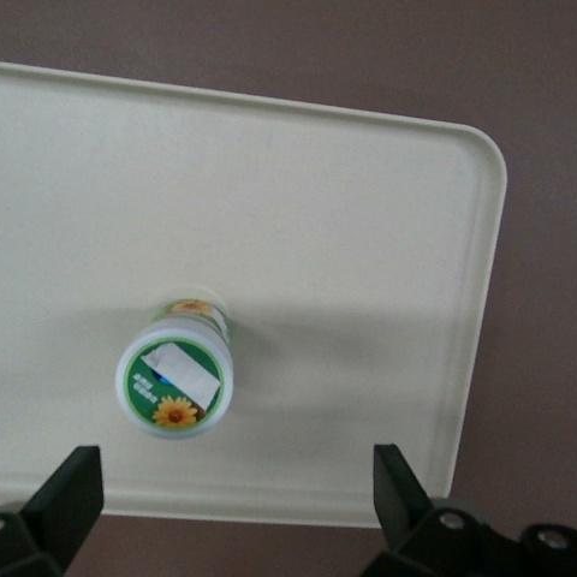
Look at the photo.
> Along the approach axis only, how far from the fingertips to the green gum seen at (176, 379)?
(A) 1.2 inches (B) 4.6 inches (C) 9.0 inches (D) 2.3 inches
(D)
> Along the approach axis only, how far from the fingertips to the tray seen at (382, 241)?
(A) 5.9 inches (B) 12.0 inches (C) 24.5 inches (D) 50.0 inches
(A)
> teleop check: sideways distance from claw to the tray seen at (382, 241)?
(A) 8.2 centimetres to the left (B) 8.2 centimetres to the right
(B)
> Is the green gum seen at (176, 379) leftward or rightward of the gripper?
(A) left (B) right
(A)
